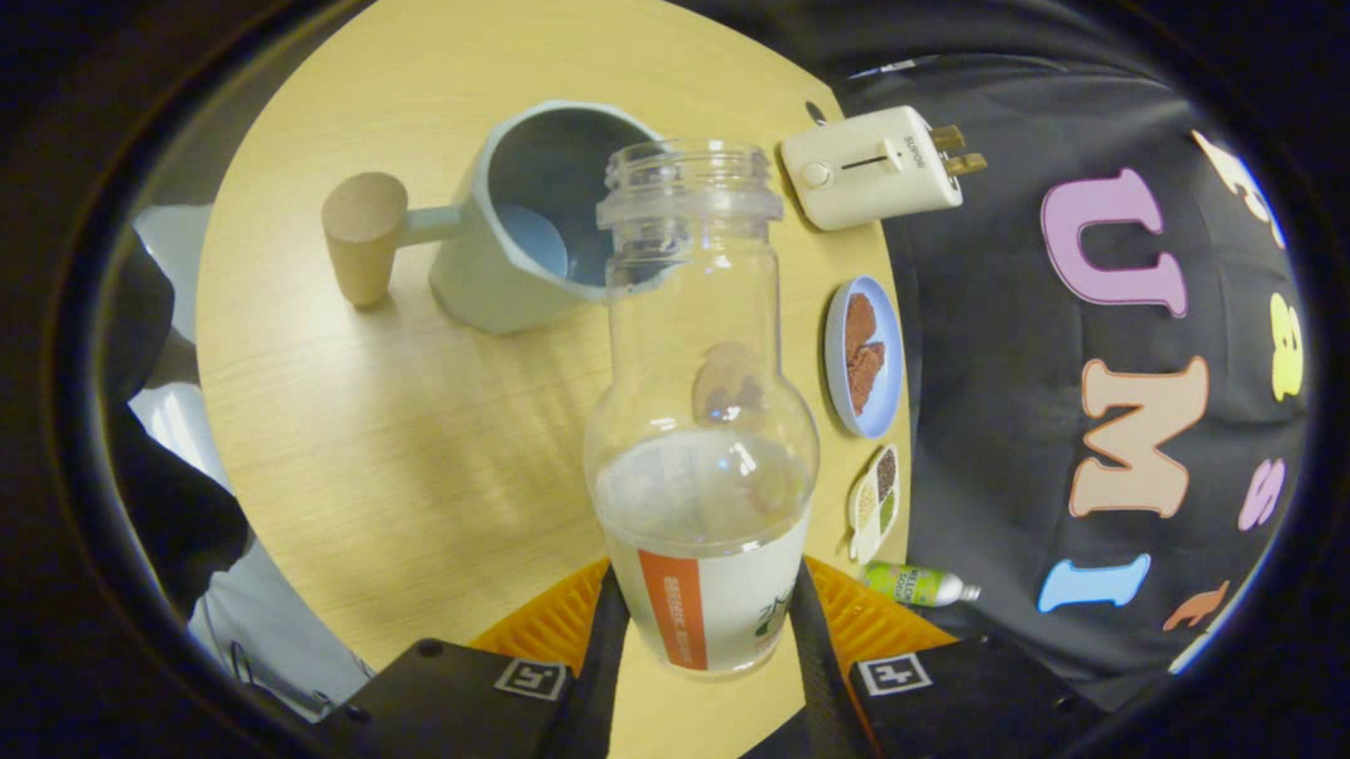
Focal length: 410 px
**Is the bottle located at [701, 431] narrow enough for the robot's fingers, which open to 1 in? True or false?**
false

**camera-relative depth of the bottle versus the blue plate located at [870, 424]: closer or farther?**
closer

